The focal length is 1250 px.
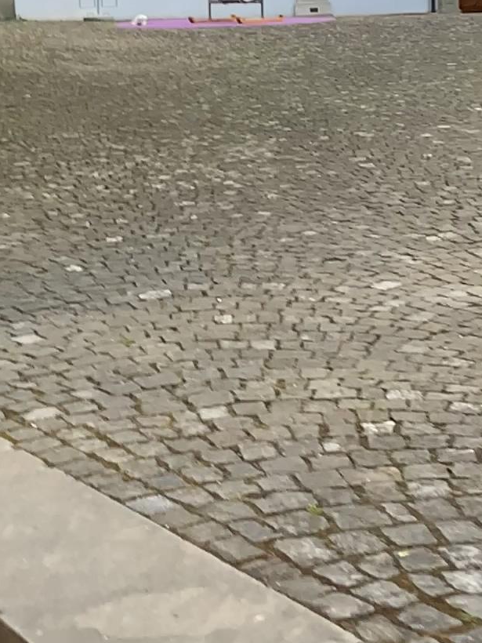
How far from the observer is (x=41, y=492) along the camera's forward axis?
2.36m

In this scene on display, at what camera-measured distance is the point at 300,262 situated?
14.4ft

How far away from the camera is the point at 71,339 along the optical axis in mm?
3483

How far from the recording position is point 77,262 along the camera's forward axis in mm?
4356

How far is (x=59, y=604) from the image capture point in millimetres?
1900

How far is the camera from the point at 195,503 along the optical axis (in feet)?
7.55

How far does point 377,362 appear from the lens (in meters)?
3.22

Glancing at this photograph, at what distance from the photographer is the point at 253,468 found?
248 cm
